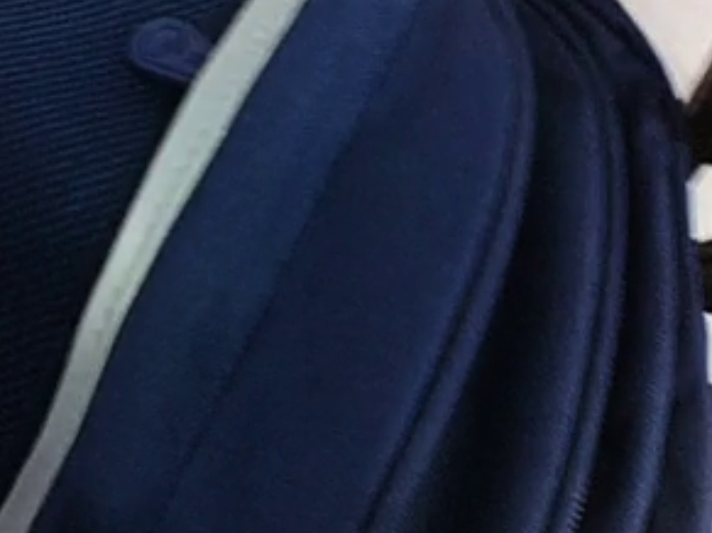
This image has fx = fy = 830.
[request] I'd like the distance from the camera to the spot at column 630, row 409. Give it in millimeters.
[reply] 150 mm
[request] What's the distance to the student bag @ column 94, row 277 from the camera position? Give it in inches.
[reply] 5.3 in
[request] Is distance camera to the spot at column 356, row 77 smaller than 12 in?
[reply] yes
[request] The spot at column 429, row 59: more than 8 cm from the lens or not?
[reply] yes
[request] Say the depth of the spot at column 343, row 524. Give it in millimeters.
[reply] 126 mm
